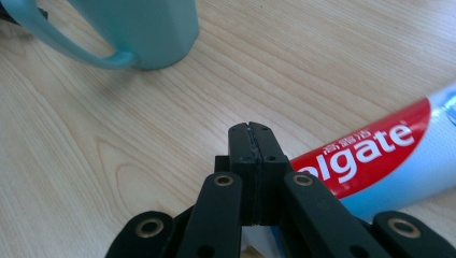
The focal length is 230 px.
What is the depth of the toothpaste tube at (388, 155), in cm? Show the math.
Physical size ≈ 3.9 cm
Edges: (373, 123), (410, 203)
Size in pixels = √((410 − 373)² + (203 − 123)²) = 88 px
Depth = focal length × physical size / size in pixels = 230 × 3.9 / 88 = 10.2 cm
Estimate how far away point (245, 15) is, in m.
0.201
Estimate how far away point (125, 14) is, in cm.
13.7
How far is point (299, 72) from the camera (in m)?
0.165
